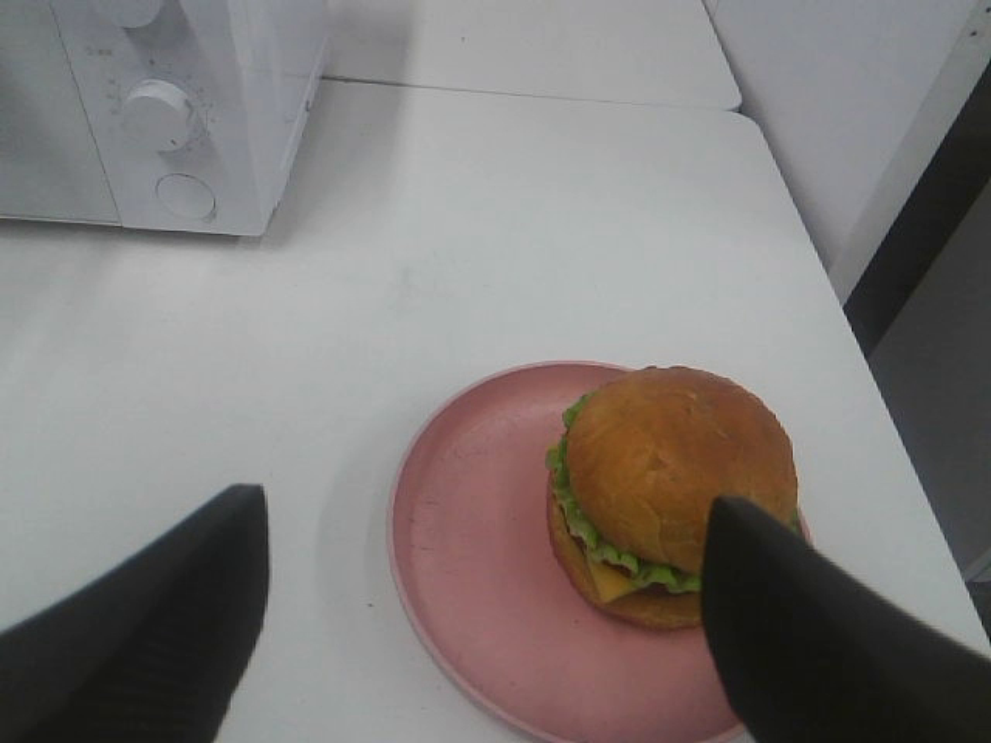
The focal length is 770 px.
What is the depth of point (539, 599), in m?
0.35
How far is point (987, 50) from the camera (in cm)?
46.6
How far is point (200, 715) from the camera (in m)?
0.09
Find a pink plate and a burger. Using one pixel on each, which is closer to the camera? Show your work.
Pink plate: at (473, 575), depth ≈ 35.4 cm
Burger: at (674, 488), depth ≈ 28.9 cm
Depths: 28.9 < 35.4
Answer: burger
